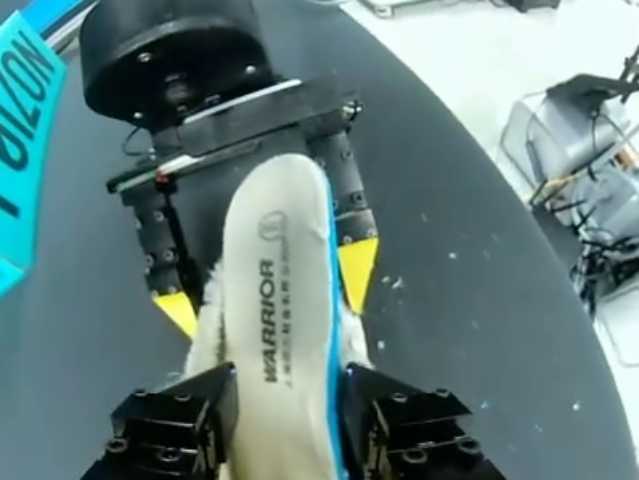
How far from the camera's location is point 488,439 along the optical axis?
147 millimetres

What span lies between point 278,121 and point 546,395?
0.208 meters

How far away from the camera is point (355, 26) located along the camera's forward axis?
29.1 centimetres

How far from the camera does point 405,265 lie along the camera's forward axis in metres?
0.192

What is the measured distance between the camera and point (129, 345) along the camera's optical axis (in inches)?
7.60

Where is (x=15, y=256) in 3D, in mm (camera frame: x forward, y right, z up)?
(220, -280, -13)

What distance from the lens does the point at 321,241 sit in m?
0.132

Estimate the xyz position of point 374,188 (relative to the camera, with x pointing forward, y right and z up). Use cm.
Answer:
(21.5, 3.6, 3.3)

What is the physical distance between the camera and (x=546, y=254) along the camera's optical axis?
183mm

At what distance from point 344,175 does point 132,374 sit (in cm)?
18.0

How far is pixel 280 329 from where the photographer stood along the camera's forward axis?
12.7 centimetres

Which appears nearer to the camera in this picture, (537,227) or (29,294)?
(537,227)

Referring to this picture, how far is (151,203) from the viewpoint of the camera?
0.156 m

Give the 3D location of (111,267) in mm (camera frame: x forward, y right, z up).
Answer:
(218, -154, -20)

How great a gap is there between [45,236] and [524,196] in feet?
3.402

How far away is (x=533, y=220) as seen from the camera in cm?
19.2

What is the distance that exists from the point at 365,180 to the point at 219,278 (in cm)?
11.5

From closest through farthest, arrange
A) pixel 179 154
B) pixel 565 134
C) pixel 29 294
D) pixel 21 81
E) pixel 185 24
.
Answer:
1. pixel 185 24
2. pixel 179 154
3. pixel 29 294
4. pixel 21 81
5. pixel 565 134

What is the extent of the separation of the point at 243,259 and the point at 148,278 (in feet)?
0.185

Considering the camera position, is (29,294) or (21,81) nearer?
(29,294)

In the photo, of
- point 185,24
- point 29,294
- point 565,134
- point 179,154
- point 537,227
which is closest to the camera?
point 185,24

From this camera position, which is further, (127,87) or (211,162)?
(211,162)

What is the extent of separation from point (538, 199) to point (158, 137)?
95.5 cm
